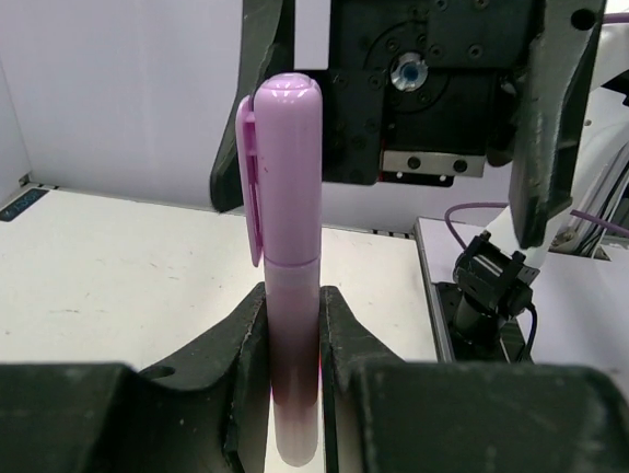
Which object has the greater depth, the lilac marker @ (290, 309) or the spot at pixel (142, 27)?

The spot at pixel (142, 27) sits farther back.

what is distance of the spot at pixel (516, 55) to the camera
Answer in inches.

Roughly 6.4 inches from the viewpoint.

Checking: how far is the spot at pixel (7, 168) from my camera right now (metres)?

Looks like 0.757 metres.

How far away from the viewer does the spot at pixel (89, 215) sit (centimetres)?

That's 71.6 centimetres.

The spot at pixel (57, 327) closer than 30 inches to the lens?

Yes

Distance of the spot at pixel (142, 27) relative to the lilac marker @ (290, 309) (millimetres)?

Looks like 702 millimetres.

